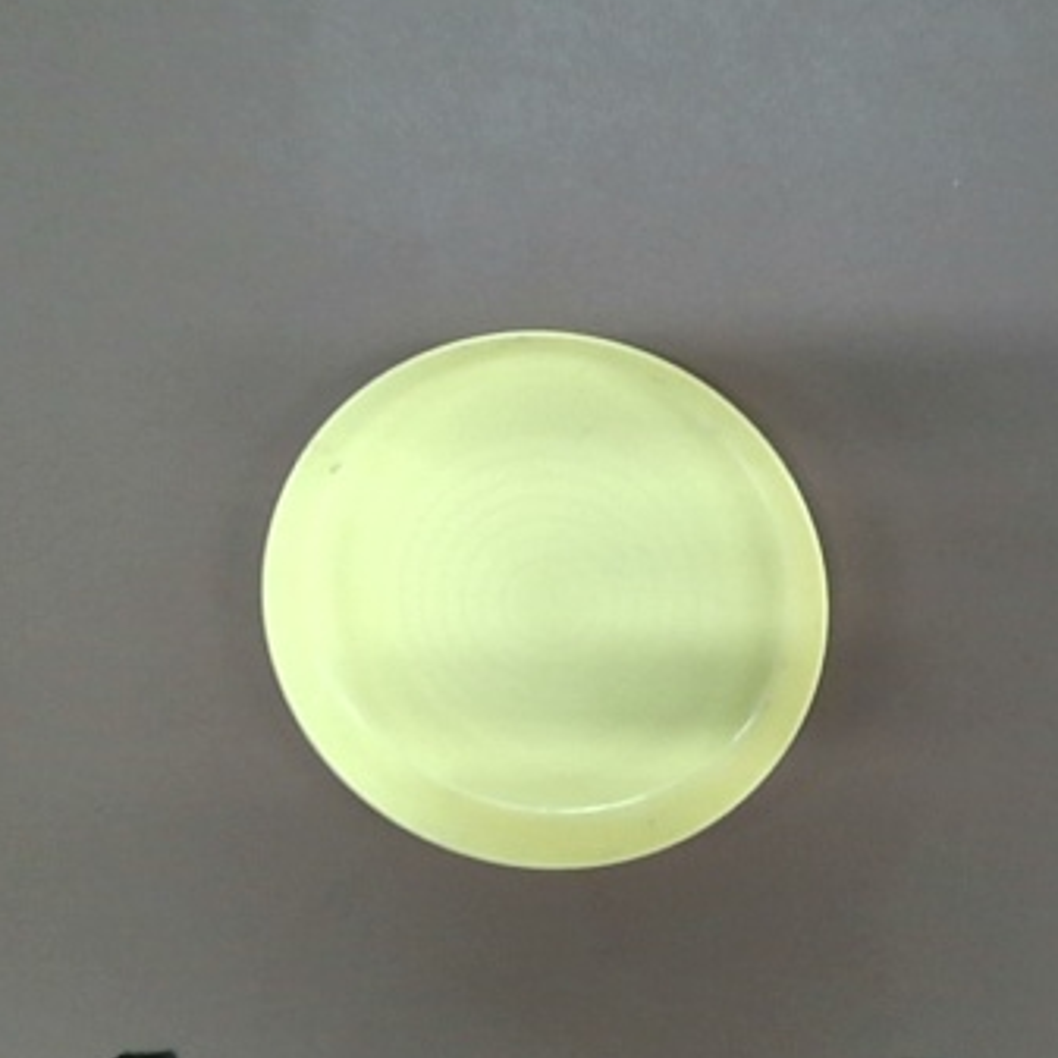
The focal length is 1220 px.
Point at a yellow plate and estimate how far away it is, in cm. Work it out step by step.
Pixel: (547, 560)
Edges: (265, 599), (824, 599)
Size in pixels = 824 - 265 = 559 px
Actual size ≈ 18.5 cm
Distance = focal length × actual size / size in pixels = 1220 × 18.5 / 559 = 40.4 cm
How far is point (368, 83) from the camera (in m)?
0.357
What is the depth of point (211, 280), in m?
0.380
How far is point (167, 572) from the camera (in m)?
0.415
